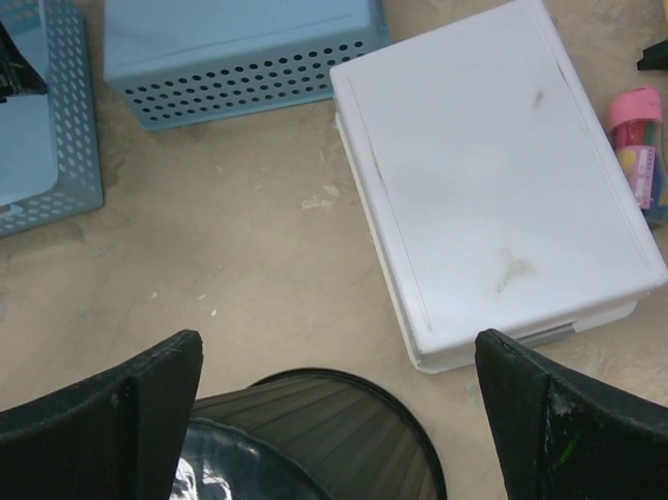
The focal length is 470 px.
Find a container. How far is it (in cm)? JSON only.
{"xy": [505, 219], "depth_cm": 35.8}
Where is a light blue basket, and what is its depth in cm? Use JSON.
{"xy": [187, 62], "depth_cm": 43.8}
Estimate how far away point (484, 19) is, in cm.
39.3
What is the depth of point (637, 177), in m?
0.387
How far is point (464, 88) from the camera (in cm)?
38.4
